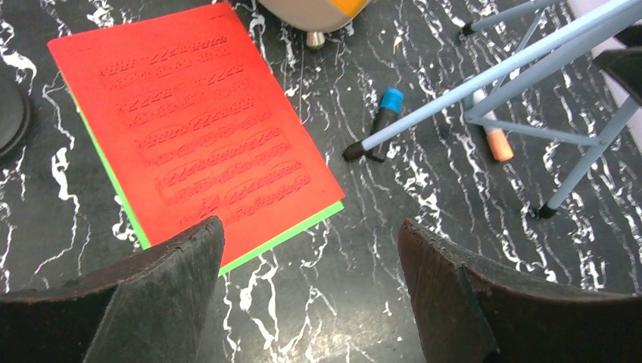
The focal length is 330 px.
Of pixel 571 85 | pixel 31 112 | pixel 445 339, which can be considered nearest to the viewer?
pixel 445 339

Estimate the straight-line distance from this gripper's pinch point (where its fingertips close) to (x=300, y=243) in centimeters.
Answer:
21.9

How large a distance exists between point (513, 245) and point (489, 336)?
449 millimetres

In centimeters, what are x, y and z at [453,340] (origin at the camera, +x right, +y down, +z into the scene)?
(3.8, 4.3, 9.0)

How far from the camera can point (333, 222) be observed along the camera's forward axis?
1.248ft

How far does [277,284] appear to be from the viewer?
1.124 ft

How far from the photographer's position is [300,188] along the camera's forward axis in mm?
380

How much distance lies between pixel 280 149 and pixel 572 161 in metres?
0.491

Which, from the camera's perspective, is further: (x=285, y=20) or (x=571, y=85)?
(x=571, y=85)

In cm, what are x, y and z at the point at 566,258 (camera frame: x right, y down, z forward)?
(36.8, 10.7, 47.3)

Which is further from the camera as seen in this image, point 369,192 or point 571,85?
point 571,85

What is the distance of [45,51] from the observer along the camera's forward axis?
0.338 m

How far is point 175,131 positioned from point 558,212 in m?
0.551

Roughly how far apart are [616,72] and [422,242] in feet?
0.944

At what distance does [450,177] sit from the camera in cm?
45.1

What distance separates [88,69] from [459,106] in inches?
19.08

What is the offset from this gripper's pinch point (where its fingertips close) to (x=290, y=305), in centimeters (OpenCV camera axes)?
(-2.3, 10.8, 19.1)

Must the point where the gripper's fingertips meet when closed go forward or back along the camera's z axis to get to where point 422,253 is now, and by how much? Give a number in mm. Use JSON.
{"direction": "back", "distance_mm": 34}

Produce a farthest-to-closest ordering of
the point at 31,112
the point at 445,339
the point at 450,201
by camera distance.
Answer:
the point at 450,201 > the point at 31,112 > the point at 445,339

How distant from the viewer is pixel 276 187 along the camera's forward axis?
0.372m

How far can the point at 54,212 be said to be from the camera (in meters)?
0.300

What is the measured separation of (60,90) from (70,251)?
166 mm

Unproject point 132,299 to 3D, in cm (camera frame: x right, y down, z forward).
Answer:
(-4.2, 2.7, 7.5)

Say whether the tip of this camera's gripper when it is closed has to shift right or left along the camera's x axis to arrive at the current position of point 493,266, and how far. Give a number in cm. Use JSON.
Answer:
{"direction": "right", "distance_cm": 5.1}

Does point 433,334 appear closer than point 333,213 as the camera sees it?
Yes

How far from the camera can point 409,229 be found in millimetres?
133

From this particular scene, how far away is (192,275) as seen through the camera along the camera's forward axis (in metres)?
0.112
